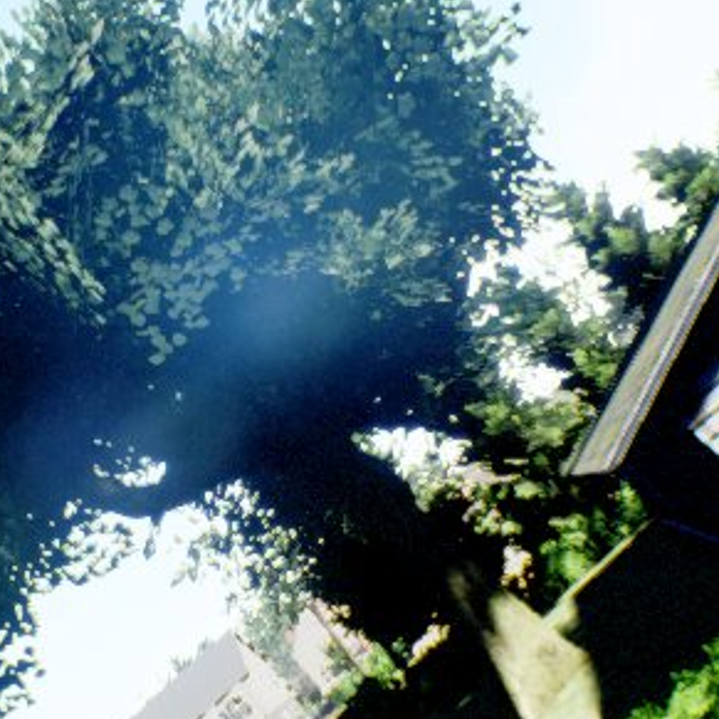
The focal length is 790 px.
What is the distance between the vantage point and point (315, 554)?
159 ft

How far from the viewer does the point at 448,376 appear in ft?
92.0

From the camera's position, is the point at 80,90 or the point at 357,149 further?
the point at 357,149

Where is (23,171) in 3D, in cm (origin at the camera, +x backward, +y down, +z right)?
(-1263, -321, -573)

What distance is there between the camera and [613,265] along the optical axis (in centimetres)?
4120

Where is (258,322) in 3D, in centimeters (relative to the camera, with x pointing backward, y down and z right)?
(-1525, -73, -207)

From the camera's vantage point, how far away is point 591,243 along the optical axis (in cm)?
4165

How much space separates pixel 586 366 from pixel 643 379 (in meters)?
27.5

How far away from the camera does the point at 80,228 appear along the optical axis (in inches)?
479

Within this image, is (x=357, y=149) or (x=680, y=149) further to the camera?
(x=680, y=149)

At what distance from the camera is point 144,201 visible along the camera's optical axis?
15.2 m

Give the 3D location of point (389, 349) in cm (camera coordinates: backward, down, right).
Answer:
(-1770, -22, 48)

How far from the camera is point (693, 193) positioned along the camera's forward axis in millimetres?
41644

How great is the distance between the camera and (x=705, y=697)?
755cm

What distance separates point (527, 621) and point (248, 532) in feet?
105

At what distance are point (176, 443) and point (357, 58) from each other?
34.6 feet

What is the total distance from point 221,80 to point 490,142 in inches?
443

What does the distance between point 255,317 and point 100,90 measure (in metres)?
5.04

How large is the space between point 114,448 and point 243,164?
14037 millimetres

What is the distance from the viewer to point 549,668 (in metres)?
21.2

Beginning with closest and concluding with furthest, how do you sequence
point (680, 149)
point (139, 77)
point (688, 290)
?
point (688, 290) → point (139, 77) → point (680, 149)

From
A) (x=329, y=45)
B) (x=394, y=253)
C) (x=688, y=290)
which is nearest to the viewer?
(x=688, y=290)

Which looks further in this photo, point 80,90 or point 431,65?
point 431,65
